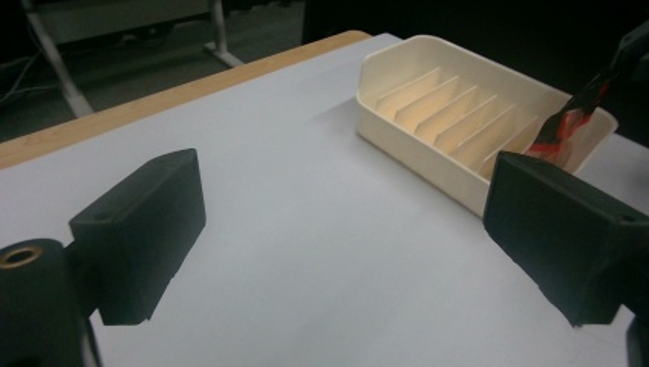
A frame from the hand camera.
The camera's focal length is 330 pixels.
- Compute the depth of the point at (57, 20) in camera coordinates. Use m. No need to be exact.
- Approx. 1.3 m.
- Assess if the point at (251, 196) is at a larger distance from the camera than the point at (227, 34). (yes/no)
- No.
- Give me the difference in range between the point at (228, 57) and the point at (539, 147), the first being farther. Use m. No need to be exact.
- Approx. 1.6 m.
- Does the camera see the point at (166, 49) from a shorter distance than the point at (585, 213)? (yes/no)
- No.
